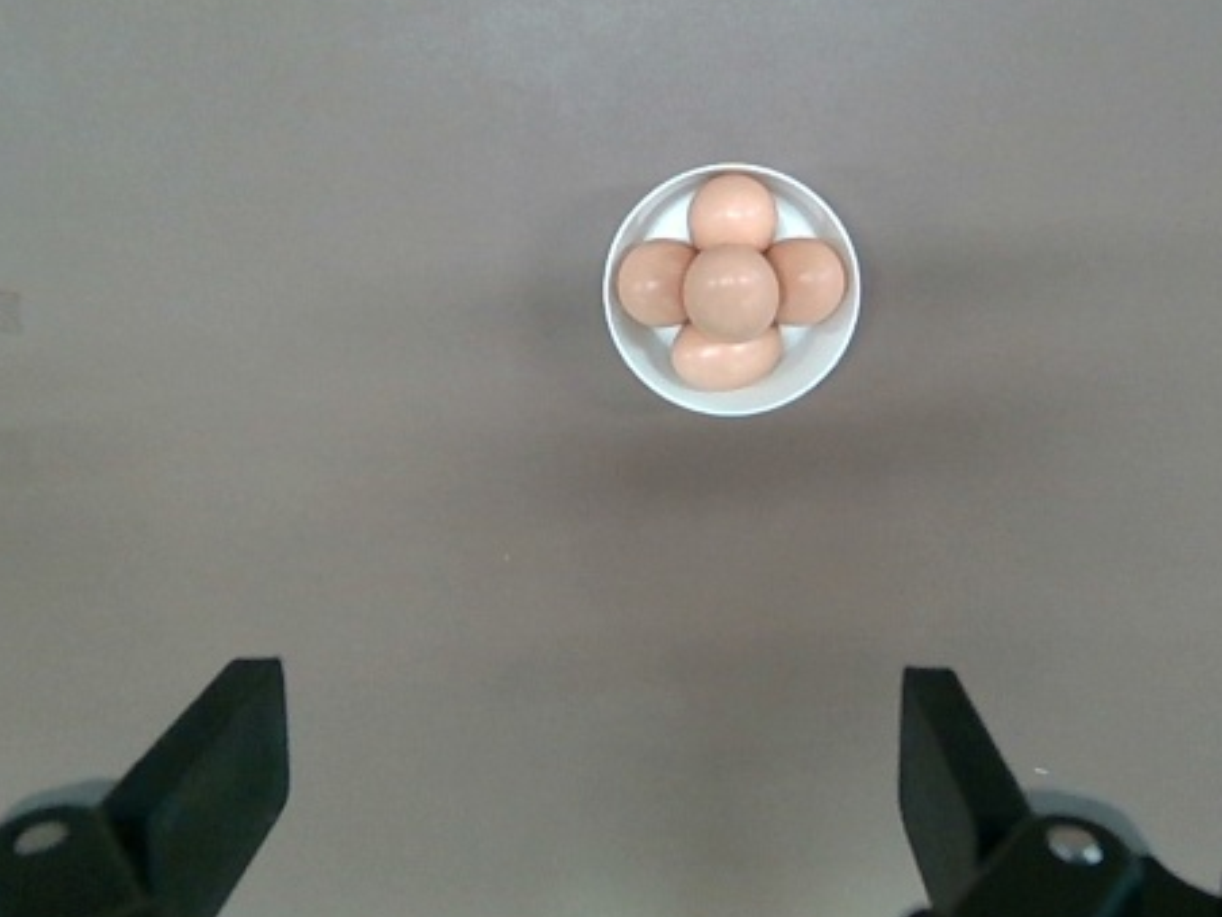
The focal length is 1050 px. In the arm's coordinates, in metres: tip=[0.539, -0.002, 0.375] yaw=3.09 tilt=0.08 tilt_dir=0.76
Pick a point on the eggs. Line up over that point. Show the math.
Eggs: pixel (731, 288)
Where the gripper would land: (678, 312)
Error right in the image ≈ 0.025 m
Error up in the image ≈ 0.014 m
Image right, in the arm's axes = (cos(yaw), sin(yaw)) = (cos(3.09), sin(3.09)) = (-0.999, 0.052)
Image up, in the arm's axes = (-sin(yaw), cos(yaw)) = (-0.052, -0.999)
Move = error right · image right + error up · image up = 0.025 · (-0.999, 0.052) + 0.014 · (-0.052, -0.999) = (-0.026, -0.013) m
Target = tip + move = (0.539, -0.002) + (-0.026, -0.013) = (0.513, -0.015) m
Length of the move = √((-0.026)² + (-0.013)²) = 0.029 m
Lined up before the move (within 0.02 m)? 0.029 ≥ 0.02, so no
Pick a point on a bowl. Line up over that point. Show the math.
Bowl: pixel (636, 350)
Where the gripper would land: (678, 312)
Error right in the image ≈ -0.021 m
Error up in the image ≈ -0.019 m
Image right, in the arm's axes = (cos(yaw), sin(yaw)) = (cos(3.09), sin(3.09)) = (-0.999, 0.052)
Image up, in the arm's axes = (-sin(yaw), cos(yaw)) = (-0.052, -0.999)
Move = error right · image right + error up · image up = -0.021 · (-0.999, 0.052) + (-0.019) · (-0.052, -0.999) = (0.022, 0.018) m
Target = tip + move = (0.539, -0.002) + (0.022, 0.018) = (0.561, 0.016) m
Length of the move = √(0.022² + 0.018²) = 0.028 m
Lined up before the move (within 0.02 m)? 0.028 ≥ 0.02, so no
